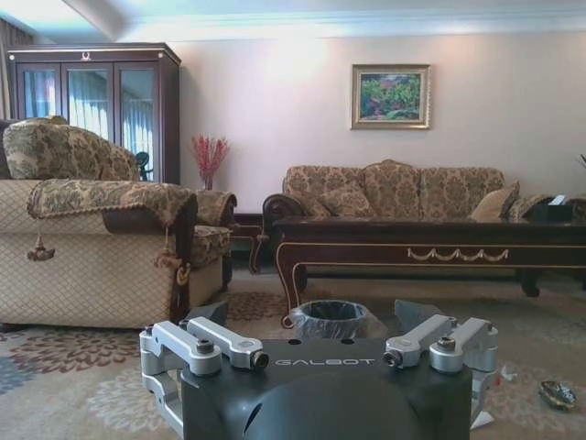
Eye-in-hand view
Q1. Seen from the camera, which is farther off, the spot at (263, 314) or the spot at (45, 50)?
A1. The spot at (45, 50).

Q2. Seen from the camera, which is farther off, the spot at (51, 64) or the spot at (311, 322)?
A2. The spot at (51, 64).

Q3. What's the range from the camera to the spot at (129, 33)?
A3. 3.84 m.

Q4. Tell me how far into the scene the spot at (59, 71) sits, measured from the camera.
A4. 3.48 m.

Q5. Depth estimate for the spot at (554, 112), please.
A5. 3.60 m.

